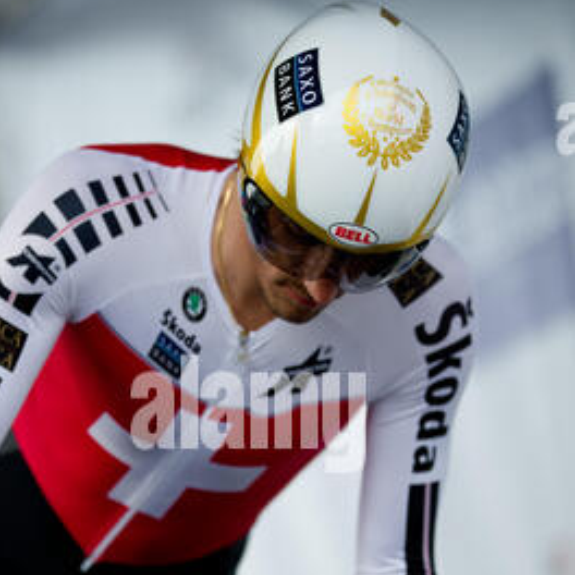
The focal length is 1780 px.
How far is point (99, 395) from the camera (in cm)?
181.2
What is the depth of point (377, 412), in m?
1.84
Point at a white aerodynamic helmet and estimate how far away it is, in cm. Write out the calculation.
Pixel: (356, 140)
Edge pixels: (349, 286), (360, 3)
Size in the image = √((360 - 349)² + (286 - 3)²) = 283 px
True size ≈ 24.6 cm
Depth = focal length × true size / size in the image = 1780 × 24.6 / 283 = 154.7 cm
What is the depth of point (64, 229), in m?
1.64
